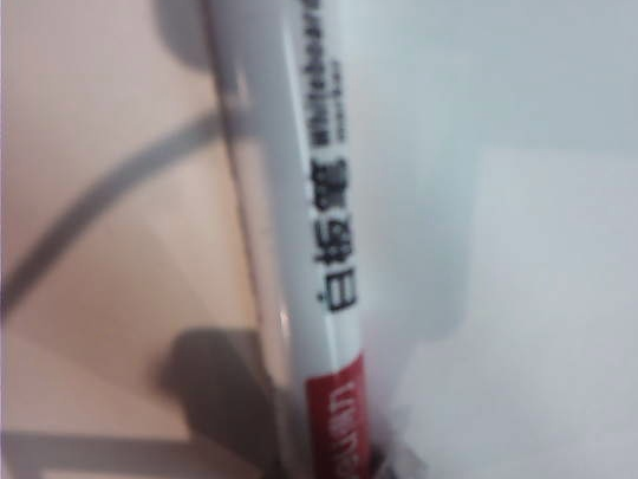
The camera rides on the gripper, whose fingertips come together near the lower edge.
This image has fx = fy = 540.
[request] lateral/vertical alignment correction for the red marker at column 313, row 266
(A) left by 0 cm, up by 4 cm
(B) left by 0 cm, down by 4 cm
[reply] (A) left by 0 cm, up by 4 cm
